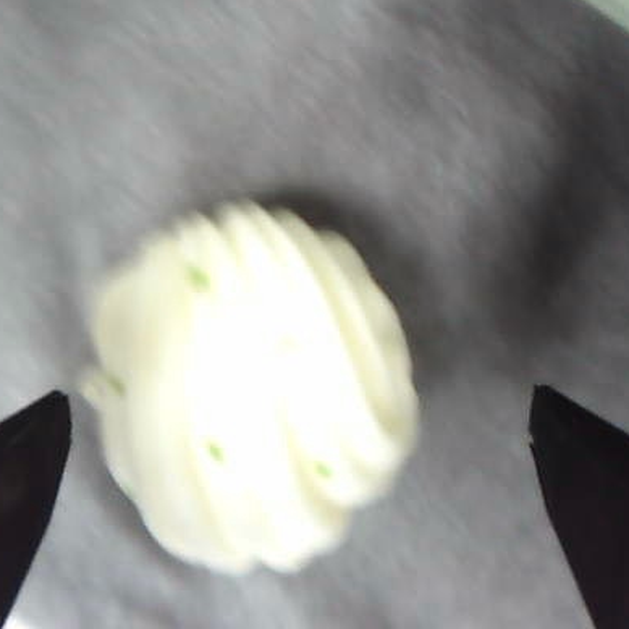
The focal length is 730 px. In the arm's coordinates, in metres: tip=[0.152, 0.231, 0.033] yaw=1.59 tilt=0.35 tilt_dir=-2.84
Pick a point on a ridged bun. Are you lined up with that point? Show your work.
Ridged bun: pixel (253, 405)
Spot straight below the gripper: (306, 413)
Gap right in the image ≈ -0.007 m
Gap up in the image ≈ 0.004 m
Image right, in the arm's axes = (cos(yaw), sin(yaw)) = (cos(1.59), sin(1.59)) = (-0.019, 1.000)
Image up, in the arm's axes = (-sin(yaw), cos(yaw)) = (-1.000, -0.019)
Move = gap right * image right + gap up * image up = -0.007 * (-0.019, 1.000) + 0.004 * (-1.000, -0.019) = (-0.004, -0.007) m
Goal = tip + move = (0.152, 0.231) + (-0.004, -0.007) = (0.148, 0.224) m
Distance to move = sqrt((-0.004)^2 + (-0.007)^2) = 0.008 m
Lined up (within 0.02 m)? 0.008 < 0.02, so yes
